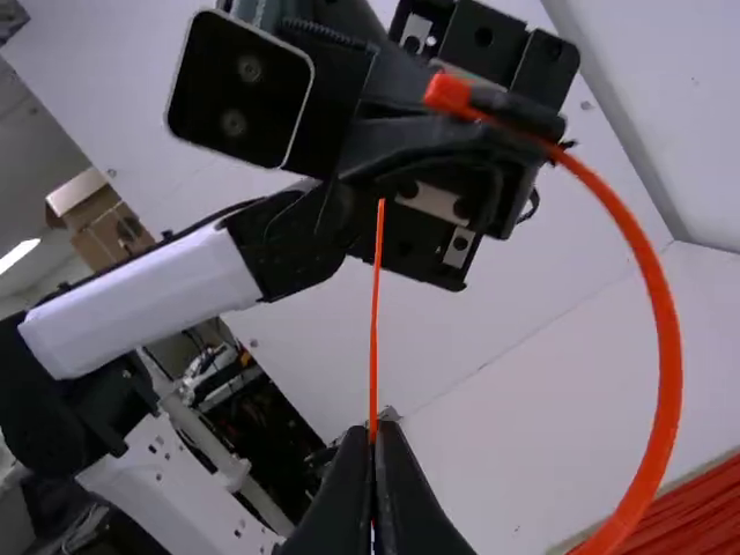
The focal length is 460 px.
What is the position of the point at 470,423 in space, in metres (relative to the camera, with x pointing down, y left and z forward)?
(0.234, -0.164, 0.752)

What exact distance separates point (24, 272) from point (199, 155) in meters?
3.70

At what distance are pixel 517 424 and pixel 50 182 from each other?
3.35 metres

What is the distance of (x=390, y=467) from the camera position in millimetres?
71

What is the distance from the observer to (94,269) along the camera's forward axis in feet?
8.39

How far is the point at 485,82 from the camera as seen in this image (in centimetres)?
16.1

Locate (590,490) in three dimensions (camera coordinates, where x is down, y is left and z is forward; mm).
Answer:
(237, -249, 512)

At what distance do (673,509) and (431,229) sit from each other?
0.44m

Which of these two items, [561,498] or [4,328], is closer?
[4,328]

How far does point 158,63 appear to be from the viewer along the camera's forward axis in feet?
2.45

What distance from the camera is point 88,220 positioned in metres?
2.53

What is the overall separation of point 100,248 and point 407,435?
7.766ft

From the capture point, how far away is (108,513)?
1.56 meters

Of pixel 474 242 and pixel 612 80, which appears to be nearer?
pixel 474 242

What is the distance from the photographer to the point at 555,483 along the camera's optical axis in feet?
1.80

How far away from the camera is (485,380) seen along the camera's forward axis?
32.73 inches

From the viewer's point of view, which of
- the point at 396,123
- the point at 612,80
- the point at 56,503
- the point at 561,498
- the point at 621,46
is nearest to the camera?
the point at 396,123
